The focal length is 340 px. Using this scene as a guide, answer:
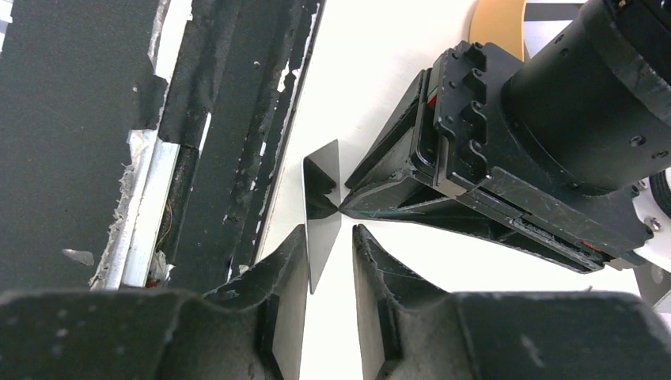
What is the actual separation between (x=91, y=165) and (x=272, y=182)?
3.18 inches

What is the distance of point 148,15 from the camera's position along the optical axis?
0.457 feet

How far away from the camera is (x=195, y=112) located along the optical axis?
6.28 inches

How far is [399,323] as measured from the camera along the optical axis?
1.78 inches

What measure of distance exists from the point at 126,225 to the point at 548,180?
0.552 feet

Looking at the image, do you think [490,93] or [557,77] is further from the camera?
[490,93]

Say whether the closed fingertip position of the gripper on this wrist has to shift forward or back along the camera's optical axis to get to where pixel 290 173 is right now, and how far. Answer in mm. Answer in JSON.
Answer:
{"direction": "forward", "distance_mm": 40}

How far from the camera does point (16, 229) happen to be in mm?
131

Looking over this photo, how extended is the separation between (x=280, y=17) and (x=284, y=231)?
112 millimetres

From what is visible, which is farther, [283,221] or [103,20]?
[283,221]

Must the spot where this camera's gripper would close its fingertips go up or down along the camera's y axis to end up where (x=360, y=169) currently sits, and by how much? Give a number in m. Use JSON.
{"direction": "up", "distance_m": 0.029}

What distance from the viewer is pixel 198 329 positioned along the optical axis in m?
0.036

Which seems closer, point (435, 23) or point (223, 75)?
point (223, 75)

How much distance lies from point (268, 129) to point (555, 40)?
0.417 feet

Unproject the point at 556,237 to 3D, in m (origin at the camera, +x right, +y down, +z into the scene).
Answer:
(0.090, 0.018, 0.137)

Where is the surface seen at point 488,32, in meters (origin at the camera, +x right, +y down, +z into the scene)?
(0.100, -0.103, 0.220)

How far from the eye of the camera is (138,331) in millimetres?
32

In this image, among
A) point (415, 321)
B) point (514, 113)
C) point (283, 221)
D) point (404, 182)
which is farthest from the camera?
point (283, 221)

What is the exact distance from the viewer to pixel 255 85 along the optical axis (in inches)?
6.72

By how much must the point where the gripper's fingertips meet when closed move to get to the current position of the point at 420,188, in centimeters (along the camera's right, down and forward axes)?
(4.0, -1.8, 0.1)

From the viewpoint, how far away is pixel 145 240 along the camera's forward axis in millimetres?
157

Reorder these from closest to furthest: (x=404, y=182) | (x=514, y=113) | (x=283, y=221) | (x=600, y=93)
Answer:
(x=600, y=93)
(x=514, y=113)
(x=404, y=182)
(x=283, y=221)

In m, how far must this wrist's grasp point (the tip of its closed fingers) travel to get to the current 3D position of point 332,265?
0.073

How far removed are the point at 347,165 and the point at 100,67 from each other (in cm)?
12.9

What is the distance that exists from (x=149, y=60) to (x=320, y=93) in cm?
8.6

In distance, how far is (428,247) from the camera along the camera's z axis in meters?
0.257

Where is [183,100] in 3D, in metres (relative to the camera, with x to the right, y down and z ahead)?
(-0.068, -0.041, 0.156)
